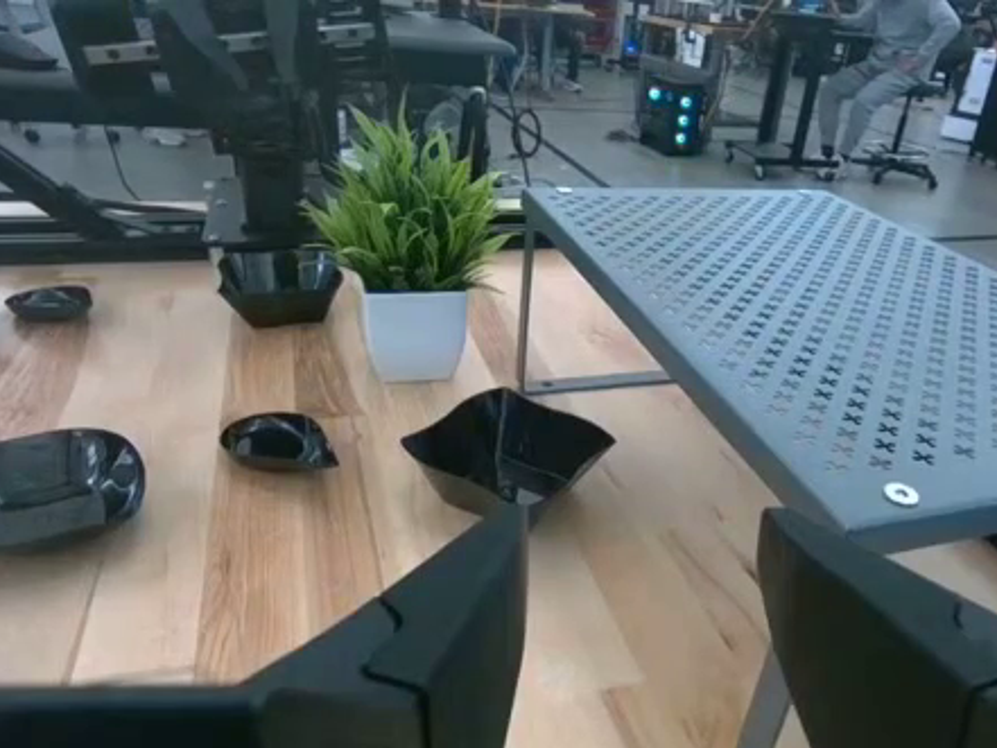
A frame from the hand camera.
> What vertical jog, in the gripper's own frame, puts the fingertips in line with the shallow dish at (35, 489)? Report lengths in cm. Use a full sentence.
The TCP, moving up or down in the gripper's frame to center on the shallow dish at (35, 489), needs to go 9.7 cm down.
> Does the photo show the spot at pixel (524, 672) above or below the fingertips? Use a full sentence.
The spot at pixel (524, 672) appears below the fingertips in the photo.
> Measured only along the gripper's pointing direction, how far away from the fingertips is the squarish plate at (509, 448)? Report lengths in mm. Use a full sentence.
The squarish plate at (509, 448) lies ahead of the gripper tips, along the gripper axis, by 284 mm.
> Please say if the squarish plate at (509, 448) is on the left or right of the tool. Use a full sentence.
To center on the squarish plate at (509, 448), the arm must translate left.
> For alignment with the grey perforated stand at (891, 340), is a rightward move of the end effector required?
Yes.
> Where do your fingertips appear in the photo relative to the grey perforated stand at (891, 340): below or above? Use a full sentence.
In the photo, the fingertips are below the grey perforated stand at (891, 340).
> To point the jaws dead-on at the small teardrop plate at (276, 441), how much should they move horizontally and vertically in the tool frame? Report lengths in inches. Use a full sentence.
Aligning the claw with the small teardrop plate at (276, 441) in the tool frame takes 7.0 in to the left and 4.1 in down.
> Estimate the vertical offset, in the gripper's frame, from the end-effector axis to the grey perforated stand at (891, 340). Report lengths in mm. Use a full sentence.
The up/down offset of the grey perforated stand at (891, 340) from the tool axis, in the end effector's frame, is 21 mm down.
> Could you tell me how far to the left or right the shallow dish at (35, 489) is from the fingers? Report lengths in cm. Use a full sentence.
The lateral shift required before the jaws line up with the shallow dish at (35, 489) is 26.2 cm to the left.
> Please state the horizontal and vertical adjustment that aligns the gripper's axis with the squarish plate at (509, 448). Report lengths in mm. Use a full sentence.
The sideways and vertical offset from the gripper's axis to the squarish plate at (509, 448) is 46 mm to the left and 109 mm down.
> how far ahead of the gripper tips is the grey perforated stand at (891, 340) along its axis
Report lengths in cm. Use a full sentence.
The gripper's remaining advance to be level with the grey perforated stand at (891, 340) is 19.3 cm.
